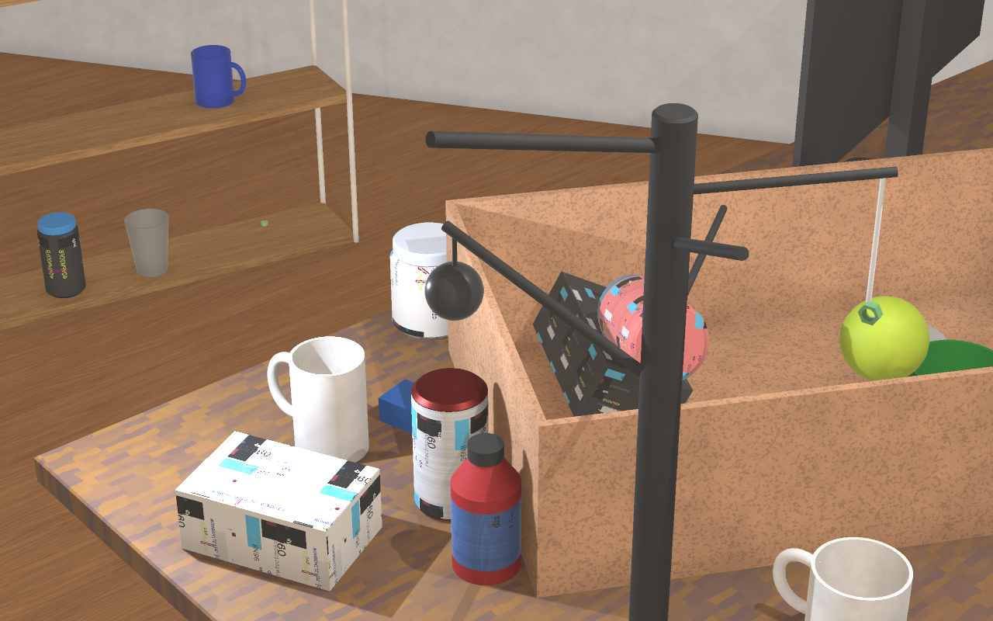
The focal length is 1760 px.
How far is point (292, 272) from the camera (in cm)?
339.2
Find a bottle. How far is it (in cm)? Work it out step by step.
Position in the image: (486, 514)
Edge pixels: (486, 433), (486, 584)
Apparent size = 584 − 433 = 151 px
True size ≈ 13.1 cm
Distance = focal length × true size / apparent size = 1760 × 13.1 / 151 = 152.7 cm
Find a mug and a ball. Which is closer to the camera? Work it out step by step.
Mug: at (851, 577), depth ≈ 140.9 cm
Ball: at (454, 291), depth ≈ 122.5 cm
Depths: 122.5 < 140.9
Closer to the camera: ball
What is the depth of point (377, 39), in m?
4.054
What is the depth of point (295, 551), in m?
1.457
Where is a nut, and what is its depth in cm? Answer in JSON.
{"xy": [868, 318], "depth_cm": 113.1}
